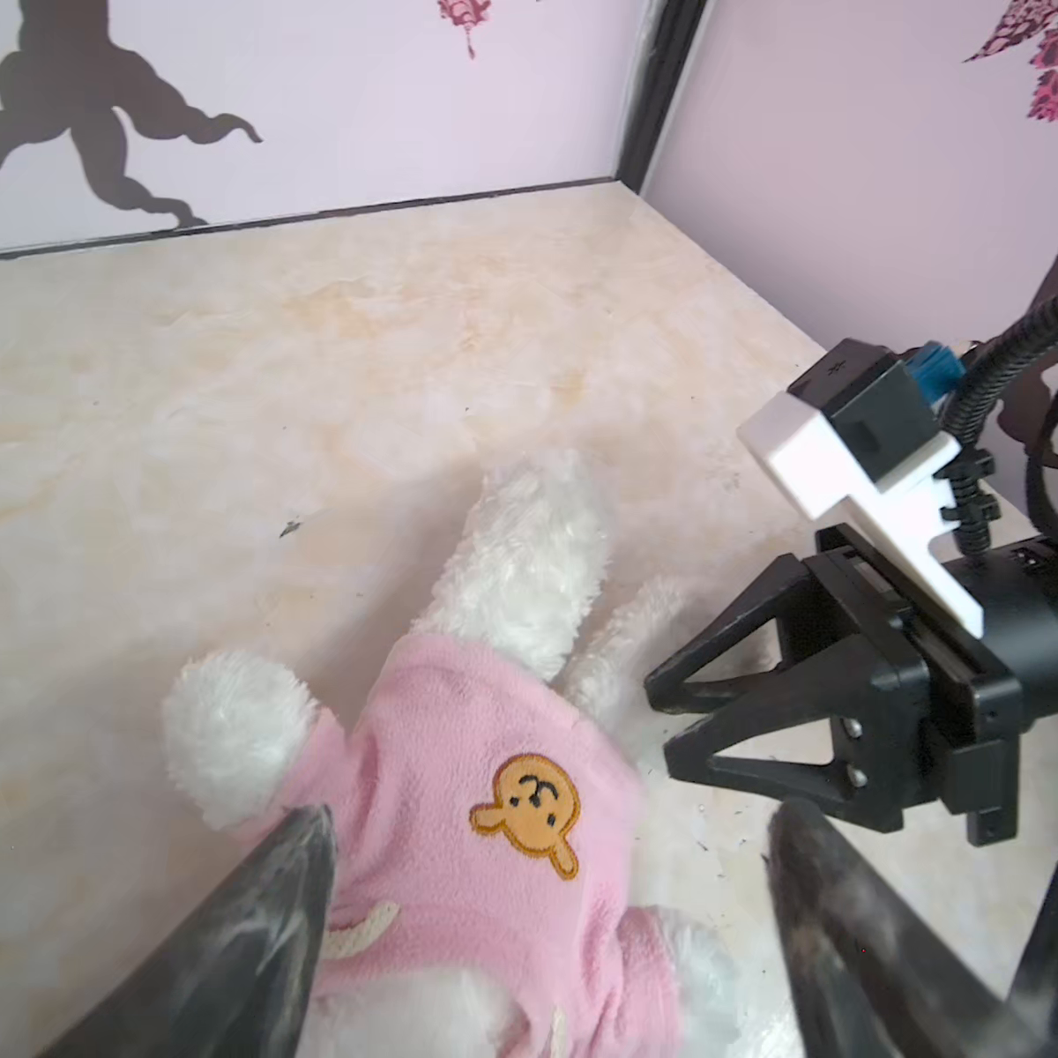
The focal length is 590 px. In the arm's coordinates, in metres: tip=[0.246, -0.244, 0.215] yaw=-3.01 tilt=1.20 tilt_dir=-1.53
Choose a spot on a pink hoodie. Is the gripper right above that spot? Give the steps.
Pink hoodie: pixel (480, 795)
Going straight down, the gripper lands at: (453, 944)
Gap right in the picture ≈ 0.006 m
Gap up in the picture ≈ 0.041 m
Picture right, in the arm's axes = (cos(yaw), sin(yaw)) = (cos(-3.01), sin(-3.01)) = (-0.991, -0.131)
Picture up, in the arm's axes = (-sin(yaw), cos(yaw)) = (0.131, -0.991)
Move = gap right × picture right + gap up × picture up = 0.006 × (-0.991, -0.131) + 0.041 × (0.131, -0.991) = (-0.001, -0.041) m
Goal = tip + move = (0.246, -0.244) + (-0.001, -0.041) = (0.245, -0.285) m
Distance to move = √((-0.001)² + (-0.041)²) = 0.041 m
Lined up (within 0.02 m)? 0.041 ≥ 0.02, so no
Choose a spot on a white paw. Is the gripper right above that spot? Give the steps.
White paw: pixel (521, 578)
Going straight down, the gripper lands at: (453, 944)
Gap right in the picture ≈ 0.018 m
Gap up in the picture ≈ 0.124 m
Picture right, in the arm's axes = (cos(yaw), sin(yaw)) = (cos(-3.01), sin(-3.01)) = (-0.991, -0.131)
Picture up, in the arm's axes = (-sin(yaw), cos(yaw)) = (0.131, -0.991)
Move = gap right × picture right + gap up × picture up = 0.018 × (-0.991, -0.131) + 0.124 × (0.131, -0.991) = (-0.002, -0.125) m
Goal = tip + move = (0.246, -0.244) + (-0.002, -0.125) = (0.244, -0.369) m
Distance to move = √((-0.002)² + (-0.125)²) = 0.125 m
Lined up (within 0.02 m)? 0.125 ≥ 0.02, so no
